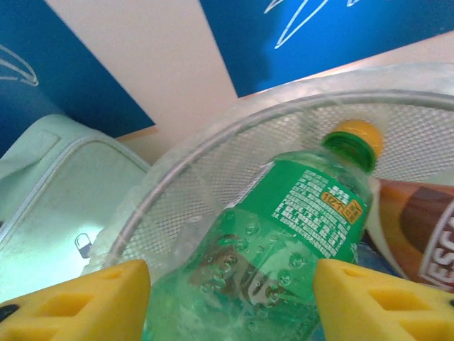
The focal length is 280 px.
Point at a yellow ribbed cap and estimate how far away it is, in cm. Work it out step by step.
Position in the image: (360, 128)
Edges: (342, 122), (382, 145)
Size in pixels = √((382 − 342)² + (145 − 122)²) = 46 px
Actual size ≈ 2.5 cm
Distance = focal length × actual size ÷ size in pixels = 280 × 2.5 ÷ 46 = 15.2 cm
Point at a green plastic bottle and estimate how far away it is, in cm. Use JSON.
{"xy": [242, 288], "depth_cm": 10.8}
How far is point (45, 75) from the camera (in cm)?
30.3
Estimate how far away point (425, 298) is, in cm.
6.4
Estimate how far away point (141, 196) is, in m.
0.16
